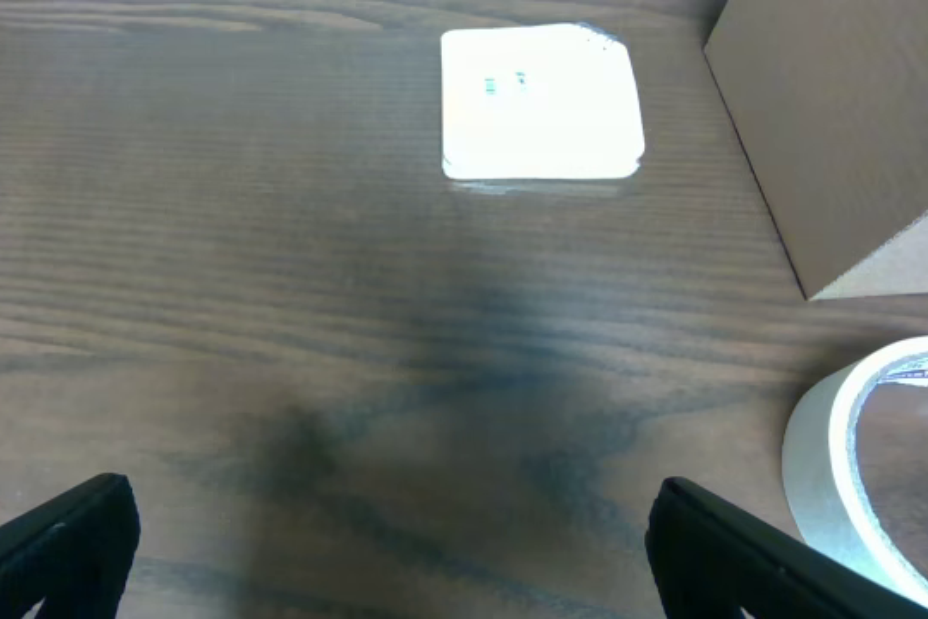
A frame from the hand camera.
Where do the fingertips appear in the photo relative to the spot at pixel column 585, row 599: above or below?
above
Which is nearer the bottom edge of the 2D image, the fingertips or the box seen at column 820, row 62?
the fingertips
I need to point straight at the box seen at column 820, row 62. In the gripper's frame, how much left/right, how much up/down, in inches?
5.7 in right, 2.6 in up
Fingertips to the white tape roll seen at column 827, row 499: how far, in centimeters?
~13.7 cm
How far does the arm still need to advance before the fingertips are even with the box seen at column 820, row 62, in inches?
~5.2 in
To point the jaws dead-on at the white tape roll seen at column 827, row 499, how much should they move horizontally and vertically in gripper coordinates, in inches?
4.8 in right, 1.7 in down
